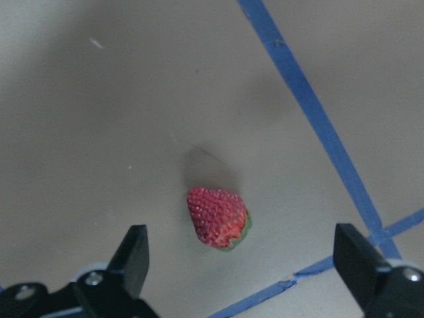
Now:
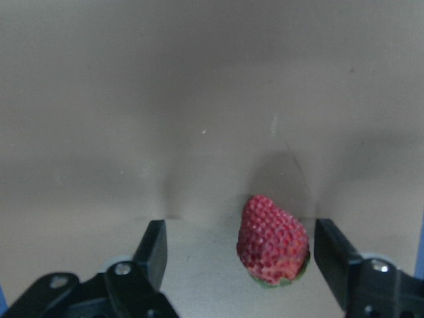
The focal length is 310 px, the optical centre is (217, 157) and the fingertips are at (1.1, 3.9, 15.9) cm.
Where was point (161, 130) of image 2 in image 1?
[101, 181]
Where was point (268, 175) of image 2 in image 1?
[192, 171]
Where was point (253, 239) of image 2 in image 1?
[198, 224]
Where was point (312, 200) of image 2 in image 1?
[235, 171]
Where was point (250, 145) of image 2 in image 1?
[166, 157]
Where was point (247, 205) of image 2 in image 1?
[187, 200]
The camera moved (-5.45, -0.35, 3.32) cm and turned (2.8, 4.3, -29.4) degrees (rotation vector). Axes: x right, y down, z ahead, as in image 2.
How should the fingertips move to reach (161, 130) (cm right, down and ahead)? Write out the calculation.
Match in image 1: (101, 181)
Lens distortion: small
With the camera's turn undone = (101, 181) rotated by (-2.8, -4.3, 29.4) degrees = (74, 129)
Parallax in x = 74 - 161 = -87 px
Pixels from centre = 74 - 217 = -143 px
Depth = (focal length * move right - pixels from centre * move ahead) / parallax = (310 * (-5.45) - (-143) * 3.32) / (-87) = (-1689.5 - (-474.76)) / (-87) = -1214.74 / (-87) = 14.0 cm
Right of the camera = (x - centre x) * depth / focal length = (161 - 217) * 14.0 / 310 = -2.5 cm
Down from the camera = (y - centre y) * depth / focal length = (130 - 157) * 14.0 / 310 = -1.2 cm
From the fingertips = (right, down, depth) - fingertips = (-2.5, -1.2, 14.0) - (1.1, 3.9, 15.9) = (-3.6, -5.1, -1.9) cm
Is that point where the fingertips would close? no
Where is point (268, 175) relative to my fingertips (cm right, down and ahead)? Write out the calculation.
Match in image 1: (192, 171)
Lens distortion: small
With the camera's turn undone = (192, 171) rotated by (-2.8, -4.3, 29.4) degrees = (162, 166)
Parallax in x = 162 - 268 = -106 px
Pixels from centre = 162 - 217 = -55 px
Depth = (focal length * move right - pixels from centre * move ahead) / parallax = (310 * (-5.45) - (-55) * 3.32) / (-106) = (-1689.5 - (-182.6)) / (-106) = -1506.9 / (-106) = 14.2 cm
Right of the camera = (x - centre x) * depth / focal length = (268 - 217) * 14.2 / 310 = 2.3 cm
Down from the camera = (y - centre y) * depth / focal length = (175 - 157) * 14.2 / 310 = 0.8 cm
From the fingertips = (right, down, depth) - fingertips = (2.3, 0.8, 14.2) - (1.1, 3.9, 15.9) = (1.2, -3.1, -1.7) cm
Is that point where the fingertips would close? no
